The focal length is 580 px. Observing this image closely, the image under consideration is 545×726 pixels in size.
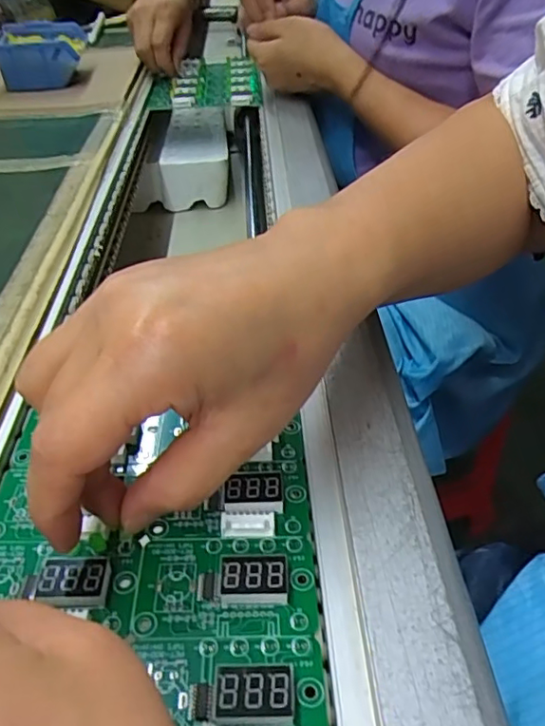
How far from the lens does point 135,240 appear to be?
2.080ft

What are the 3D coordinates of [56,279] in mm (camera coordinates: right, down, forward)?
(-130, -50, 344)

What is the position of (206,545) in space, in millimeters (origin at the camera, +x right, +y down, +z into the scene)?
(-25, 68, 216)

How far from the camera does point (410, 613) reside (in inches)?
7.29

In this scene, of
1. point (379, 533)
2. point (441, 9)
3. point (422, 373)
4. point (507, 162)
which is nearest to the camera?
point (379, 533)

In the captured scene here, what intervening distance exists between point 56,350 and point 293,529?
4.31 inches

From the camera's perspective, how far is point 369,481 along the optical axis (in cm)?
22.6

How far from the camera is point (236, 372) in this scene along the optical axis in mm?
176

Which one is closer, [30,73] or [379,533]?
[379,533]

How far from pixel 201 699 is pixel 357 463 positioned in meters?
0.101

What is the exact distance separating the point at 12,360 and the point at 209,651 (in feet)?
0.559

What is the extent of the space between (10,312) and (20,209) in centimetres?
15.2

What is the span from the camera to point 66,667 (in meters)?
0.111

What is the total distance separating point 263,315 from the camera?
0.178 meters

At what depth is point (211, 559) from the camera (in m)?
0.212

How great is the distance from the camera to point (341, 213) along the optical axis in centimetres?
22.7

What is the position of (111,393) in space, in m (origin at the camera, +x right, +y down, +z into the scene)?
(-0.045, 0.009, 0.162)

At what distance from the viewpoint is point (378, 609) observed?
18.6 cm

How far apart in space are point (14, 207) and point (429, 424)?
1.549ft

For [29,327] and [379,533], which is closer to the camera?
[379,533]

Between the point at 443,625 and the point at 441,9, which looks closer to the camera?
the point at 443,625

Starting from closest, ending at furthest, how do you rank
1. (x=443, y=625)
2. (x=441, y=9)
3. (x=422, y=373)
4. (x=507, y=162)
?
1. (x=443, y=625)
2. (x=507, y=162)
3. (x=441, y=9)
4. (x=422, y=373)

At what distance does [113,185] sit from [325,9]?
286 millimetres
